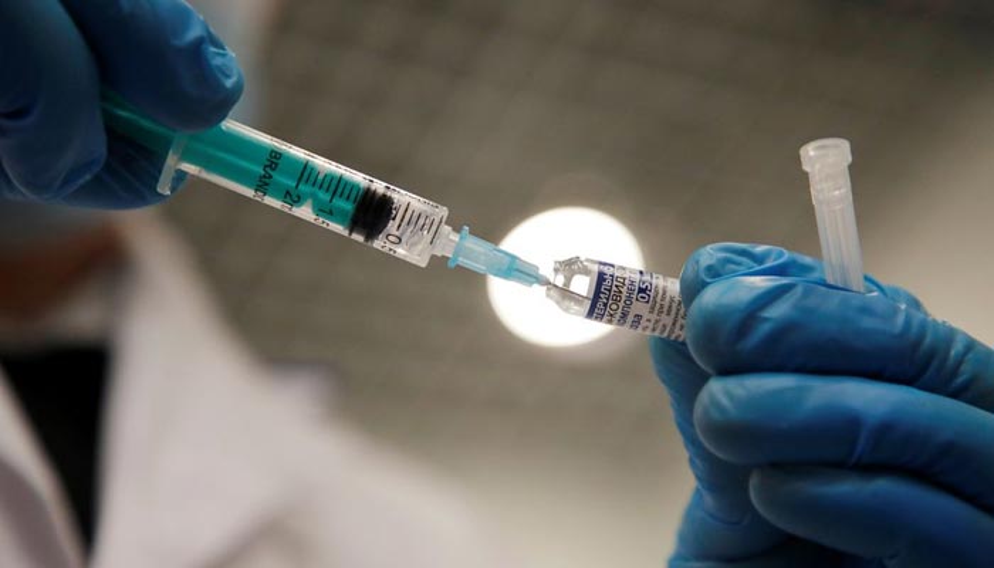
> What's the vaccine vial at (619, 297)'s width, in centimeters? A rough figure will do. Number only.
1
